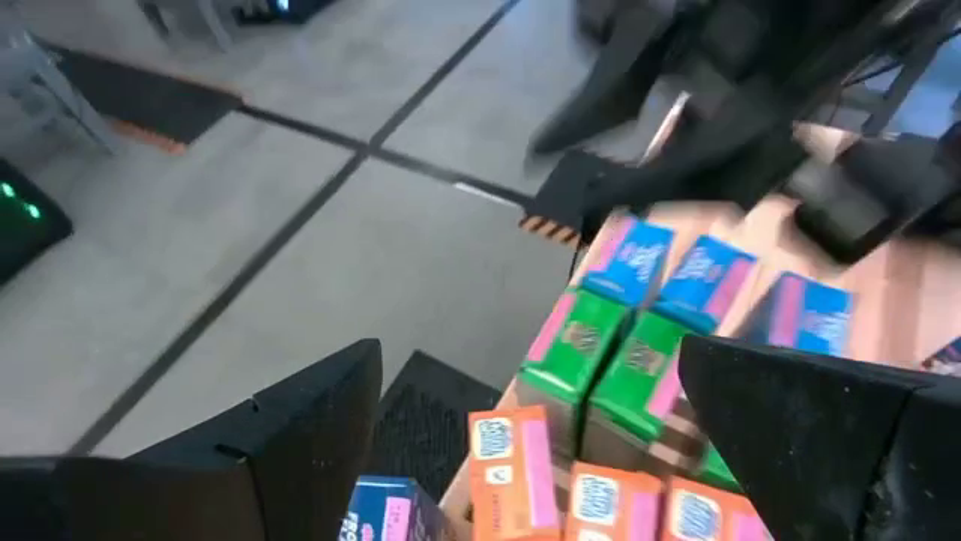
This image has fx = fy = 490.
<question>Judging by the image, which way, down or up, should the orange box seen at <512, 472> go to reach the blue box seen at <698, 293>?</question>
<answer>up</answer>
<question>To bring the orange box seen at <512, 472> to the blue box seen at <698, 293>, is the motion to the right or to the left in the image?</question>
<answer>right</answer>
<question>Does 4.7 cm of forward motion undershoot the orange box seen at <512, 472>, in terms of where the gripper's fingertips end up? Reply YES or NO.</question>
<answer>YES</answer>
